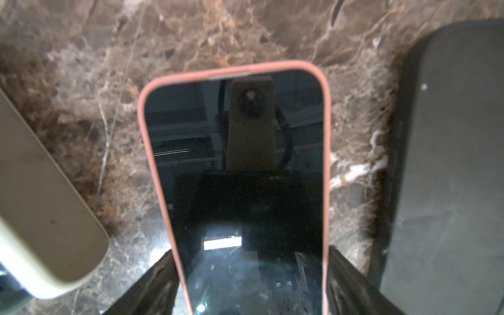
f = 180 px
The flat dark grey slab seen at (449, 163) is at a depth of 8.6 centimeters.
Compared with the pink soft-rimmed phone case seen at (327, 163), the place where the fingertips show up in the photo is lower.
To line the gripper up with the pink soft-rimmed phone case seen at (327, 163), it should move 3.4 centimeters to the right and 5.0 centimeters up.
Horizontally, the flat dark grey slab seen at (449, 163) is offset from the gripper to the right.
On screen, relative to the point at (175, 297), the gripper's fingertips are higher.
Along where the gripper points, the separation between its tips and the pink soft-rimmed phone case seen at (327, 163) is 0.5 centimeters.
